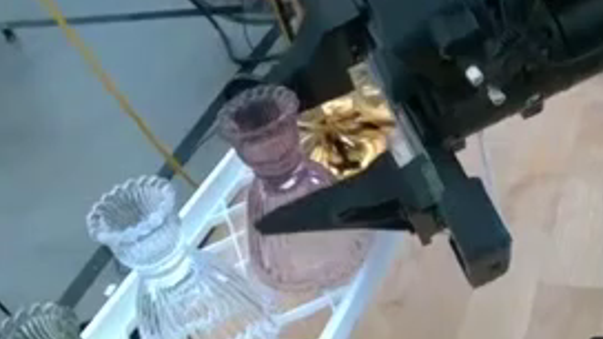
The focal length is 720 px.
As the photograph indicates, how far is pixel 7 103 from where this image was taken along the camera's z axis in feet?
10.15

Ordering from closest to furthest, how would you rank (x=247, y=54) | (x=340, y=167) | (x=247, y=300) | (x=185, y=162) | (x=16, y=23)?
(x=247, y=300), (x=340, y=167), (x=185, y=162), (x=247, y=54), (x=16, y=23)

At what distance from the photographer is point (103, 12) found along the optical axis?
139.40 inches

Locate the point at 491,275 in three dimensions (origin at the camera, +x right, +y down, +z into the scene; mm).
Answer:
(81, 45, 297)

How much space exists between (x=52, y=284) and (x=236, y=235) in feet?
6.03

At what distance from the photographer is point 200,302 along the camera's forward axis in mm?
329

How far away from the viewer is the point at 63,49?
11.027 ft

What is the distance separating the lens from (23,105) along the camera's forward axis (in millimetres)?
3033

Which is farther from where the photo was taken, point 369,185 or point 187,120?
point 187,120

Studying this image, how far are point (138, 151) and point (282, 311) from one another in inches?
86.78

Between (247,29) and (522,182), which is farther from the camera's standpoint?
(247,29)

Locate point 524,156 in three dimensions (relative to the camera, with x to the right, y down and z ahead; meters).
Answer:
(0.191, -0.011, 0.603)

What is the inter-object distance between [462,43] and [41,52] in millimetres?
3404

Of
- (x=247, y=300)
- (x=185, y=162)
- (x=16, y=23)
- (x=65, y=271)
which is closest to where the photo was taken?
(x=247, y=300)

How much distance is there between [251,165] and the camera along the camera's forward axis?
13.33 inches

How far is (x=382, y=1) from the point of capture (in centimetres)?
29.1

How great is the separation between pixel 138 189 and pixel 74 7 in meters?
3.63

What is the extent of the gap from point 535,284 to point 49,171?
2307mm

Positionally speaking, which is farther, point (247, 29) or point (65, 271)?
point (247, 29)

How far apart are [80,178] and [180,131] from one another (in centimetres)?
35.9

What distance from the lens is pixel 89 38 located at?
335.8 cm

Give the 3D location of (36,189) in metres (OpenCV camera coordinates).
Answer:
(-0.877, 0.073, 2.496)

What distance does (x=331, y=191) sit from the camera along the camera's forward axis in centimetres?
31.5
